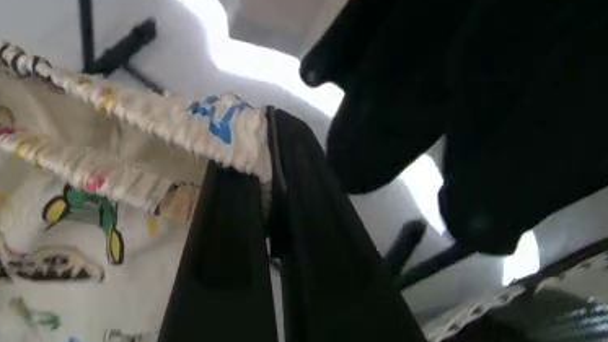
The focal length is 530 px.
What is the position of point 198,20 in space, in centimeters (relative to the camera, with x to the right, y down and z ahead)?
(-24.2, -34.5, 117.4)

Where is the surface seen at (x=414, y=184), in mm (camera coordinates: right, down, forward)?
(226, 27, 1167)

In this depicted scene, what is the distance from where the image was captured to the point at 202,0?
1.196 meters

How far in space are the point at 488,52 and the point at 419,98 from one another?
4.70 inches

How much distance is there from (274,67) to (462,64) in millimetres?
741

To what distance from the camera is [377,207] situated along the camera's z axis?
112.4cm

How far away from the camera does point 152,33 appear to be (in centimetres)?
111.4

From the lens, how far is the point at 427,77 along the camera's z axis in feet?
1.822

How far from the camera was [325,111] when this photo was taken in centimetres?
117.8

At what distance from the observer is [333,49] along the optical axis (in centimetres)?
68.9

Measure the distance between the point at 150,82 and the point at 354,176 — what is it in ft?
1.908

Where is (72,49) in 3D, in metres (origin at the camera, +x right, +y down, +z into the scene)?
(-0.488, -0.257, 1.048)

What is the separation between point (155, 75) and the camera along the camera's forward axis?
1090 mm

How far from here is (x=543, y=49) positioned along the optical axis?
16.52 inches

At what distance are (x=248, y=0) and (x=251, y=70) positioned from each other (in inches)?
5.96

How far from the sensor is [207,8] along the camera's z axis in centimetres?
119.3
